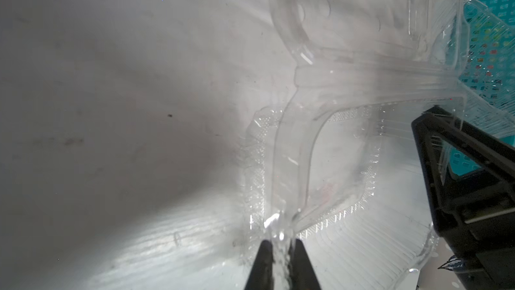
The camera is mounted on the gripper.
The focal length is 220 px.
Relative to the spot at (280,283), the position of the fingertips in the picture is higher.
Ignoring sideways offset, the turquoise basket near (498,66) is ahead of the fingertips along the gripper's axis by 26.2cm.
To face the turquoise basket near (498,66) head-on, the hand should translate 32.4cm to the right and 1.4cm up.
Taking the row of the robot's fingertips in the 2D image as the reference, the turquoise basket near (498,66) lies above it.
